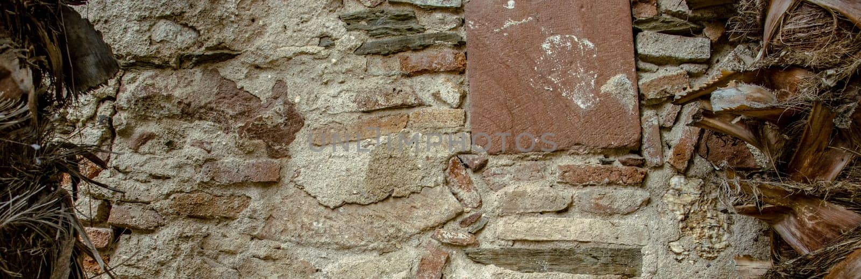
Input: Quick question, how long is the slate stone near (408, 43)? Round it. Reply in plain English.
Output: 1 foot, roughly.
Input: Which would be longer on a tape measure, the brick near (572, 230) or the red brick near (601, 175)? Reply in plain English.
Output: Larger one: the brick.
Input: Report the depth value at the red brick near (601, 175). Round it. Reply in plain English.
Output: Estimated at 6 feet.
